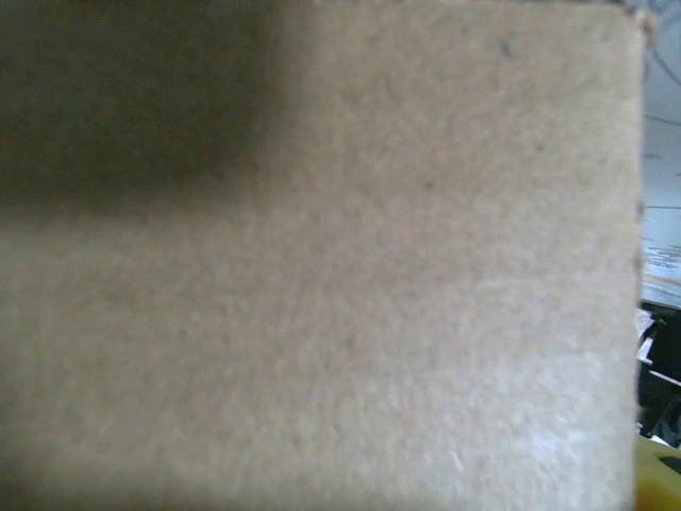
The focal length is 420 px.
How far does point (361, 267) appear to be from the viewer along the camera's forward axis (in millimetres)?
59

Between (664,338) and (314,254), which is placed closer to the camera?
(314,254)

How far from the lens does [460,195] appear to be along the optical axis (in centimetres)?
5.9

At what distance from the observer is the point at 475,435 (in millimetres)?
59

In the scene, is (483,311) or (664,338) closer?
(483,311)

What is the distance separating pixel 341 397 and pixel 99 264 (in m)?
0.038

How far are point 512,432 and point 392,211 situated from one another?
3.6 cm

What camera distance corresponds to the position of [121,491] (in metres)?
0.056

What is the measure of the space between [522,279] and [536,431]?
0.86 inches

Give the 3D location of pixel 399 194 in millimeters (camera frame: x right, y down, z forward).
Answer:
(8, -9, 59)

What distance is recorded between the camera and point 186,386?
0.056 m

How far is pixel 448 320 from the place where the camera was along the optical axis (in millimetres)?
59

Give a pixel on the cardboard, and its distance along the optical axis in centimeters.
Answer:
(319, 297), 5.8 centimeters

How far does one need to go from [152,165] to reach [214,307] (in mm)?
21

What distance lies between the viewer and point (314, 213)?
58mm

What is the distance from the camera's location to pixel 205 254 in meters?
0.057

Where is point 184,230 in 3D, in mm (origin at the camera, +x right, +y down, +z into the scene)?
(-22, -3, 57)
